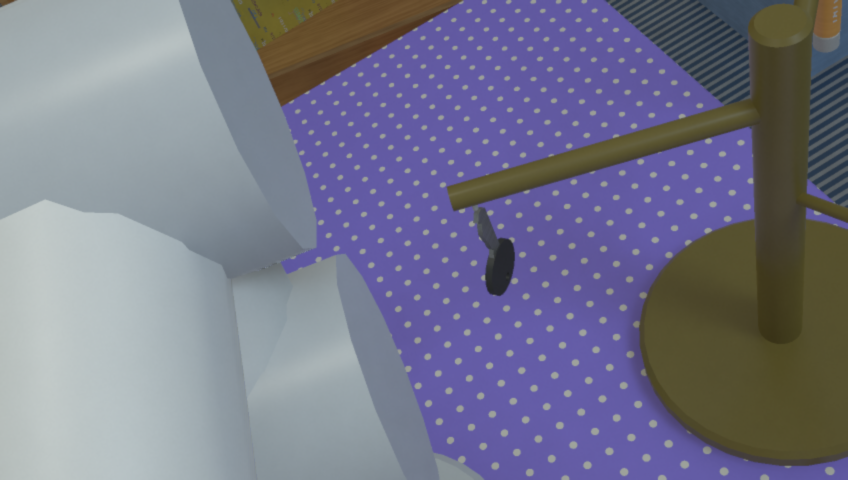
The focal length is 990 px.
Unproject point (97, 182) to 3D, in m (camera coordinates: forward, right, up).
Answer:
(0.250, -0.082, 0.015)

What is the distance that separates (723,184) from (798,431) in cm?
16.7

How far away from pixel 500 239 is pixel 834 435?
0.19 metres

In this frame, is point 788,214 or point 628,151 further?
point 788,214

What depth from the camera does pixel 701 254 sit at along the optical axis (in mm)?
546

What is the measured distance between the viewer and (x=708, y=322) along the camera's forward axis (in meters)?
0.52

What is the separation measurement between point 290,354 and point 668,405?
0.26m

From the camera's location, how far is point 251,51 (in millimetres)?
328

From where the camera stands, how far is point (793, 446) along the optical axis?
1.547 ft

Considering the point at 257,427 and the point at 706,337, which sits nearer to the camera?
the point at 257,427

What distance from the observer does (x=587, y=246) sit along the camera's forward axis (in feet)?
1.93

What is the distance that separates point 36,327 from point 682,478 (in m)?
0.35

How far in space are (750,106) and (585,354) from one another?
0.21 m

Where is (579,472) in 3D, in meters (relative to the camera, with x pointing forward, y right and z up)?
(0.509, 0.080, -0.119)

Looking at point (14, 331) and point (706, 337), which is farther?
point (706, 337)

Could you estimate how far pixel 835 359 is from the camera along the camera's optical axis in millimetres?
490

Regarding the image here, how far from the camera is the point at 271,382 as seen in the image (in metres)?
0.30

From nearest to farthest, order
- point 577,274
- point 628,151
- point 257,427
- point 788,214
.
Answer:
point 257,427, point 628,151, point 788,214, point 577,274

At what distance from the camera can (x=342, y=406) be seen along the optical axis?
297 millimetres

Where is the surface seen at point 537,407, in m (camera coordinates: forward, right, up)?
(0.536, 0.062, -0.091)

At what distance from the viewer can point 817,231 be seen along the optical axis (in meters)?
0.53

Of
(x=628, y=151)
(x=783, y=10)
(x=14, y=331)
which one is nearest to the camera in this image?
(x=14, y=331)

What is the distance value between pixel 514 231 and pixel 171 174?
1.243 feet
